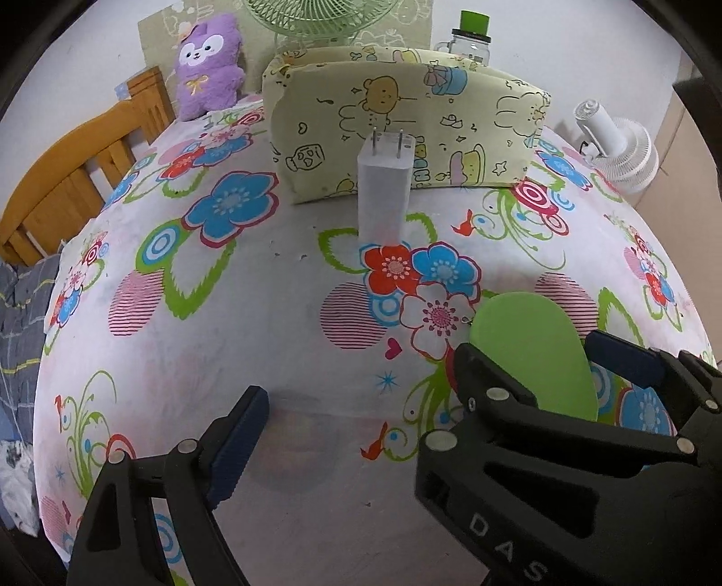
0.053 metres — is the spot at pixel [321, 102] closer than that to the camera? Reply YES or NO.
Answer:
NO
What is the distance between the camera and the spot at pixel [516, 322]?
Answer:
0.124 metres
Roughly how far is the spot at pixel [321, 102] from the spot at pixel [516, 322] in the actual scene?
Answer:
0.154 metres
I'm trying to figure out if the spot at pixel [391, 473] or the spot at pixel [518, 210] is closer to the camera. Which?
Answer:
The spot at pixel [391, 473]
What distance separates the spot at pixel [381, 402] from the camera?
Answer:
0.117 metres
